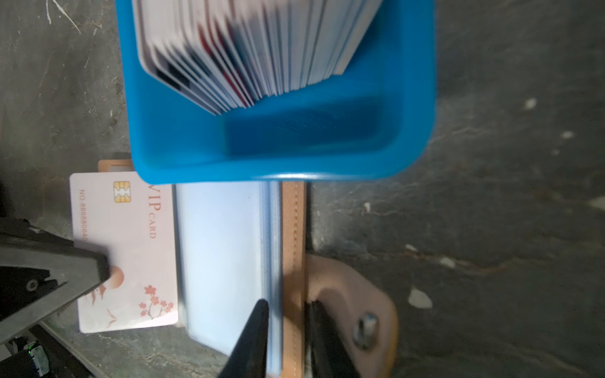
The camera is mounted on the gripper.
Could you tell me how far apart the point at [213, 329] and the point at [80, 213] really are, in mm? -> 98 millimetres
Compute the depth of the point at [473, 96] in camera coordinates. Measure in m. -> 0.068 metres
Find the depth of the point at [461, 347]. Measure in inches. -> 3.0 inches
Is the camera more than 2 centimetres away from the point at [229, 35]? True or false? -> true
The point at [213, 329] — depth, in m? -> 0.124 metres
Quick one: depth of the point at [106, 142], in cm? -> 16.7 centimetres
